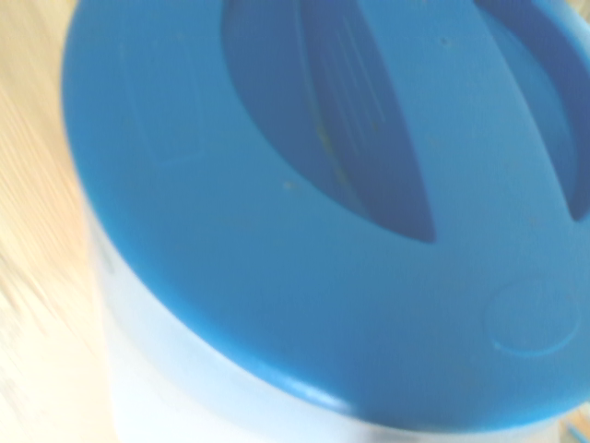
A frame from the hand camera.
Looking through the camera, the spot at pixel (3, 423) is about 14.6 inches away.
